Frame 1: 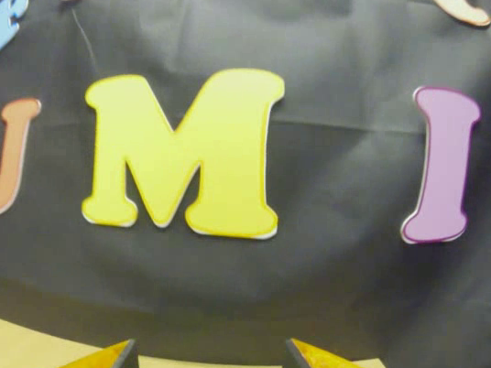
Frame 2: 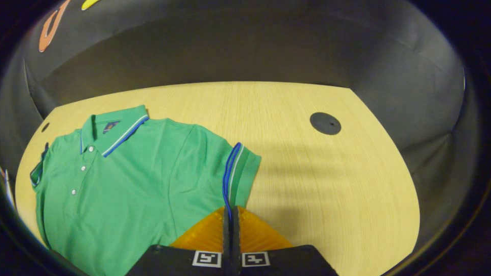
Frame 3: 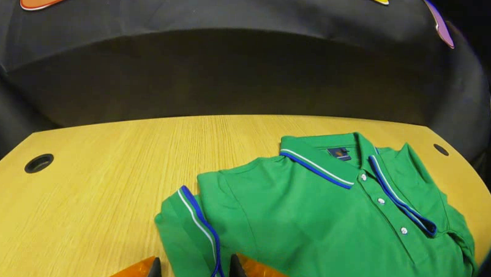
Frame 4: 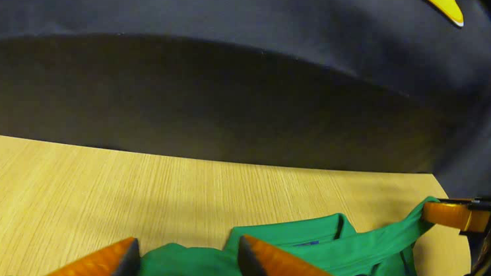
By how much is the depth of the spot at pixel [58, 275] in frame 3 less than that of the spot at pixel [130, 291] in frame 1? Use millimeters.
389 millimeters
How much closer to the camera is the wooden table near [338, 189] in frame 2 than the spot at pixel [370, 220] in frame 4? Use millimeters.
101 millimeters
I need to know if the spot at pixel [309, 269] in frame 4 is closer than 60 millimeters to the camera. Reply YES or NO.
NO
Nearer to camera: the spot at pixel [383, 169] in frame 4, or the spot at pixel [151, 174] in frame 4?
the spot at pixel [151, 174] in frame 4
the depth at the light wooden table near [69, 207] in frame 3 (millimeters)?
139 millimeters
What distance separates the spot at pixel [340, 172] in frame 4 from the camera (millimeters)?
325 millimeters
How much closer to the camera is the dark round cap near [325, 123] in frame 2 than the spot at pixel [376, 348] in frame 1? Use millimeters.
275 millimeters
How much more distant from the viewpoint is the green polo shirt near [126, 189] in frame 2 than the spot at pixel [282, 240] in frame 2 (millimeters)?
62 millimeters
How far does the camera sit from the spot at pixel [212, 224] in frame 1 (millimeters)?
458 millimeters
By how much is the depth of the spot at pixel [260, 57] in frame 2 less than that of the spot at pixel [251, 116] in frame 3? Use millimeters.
64 millimeters
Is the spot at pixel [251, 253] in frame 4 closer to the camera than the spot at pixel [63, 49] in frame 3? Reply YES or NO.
YES
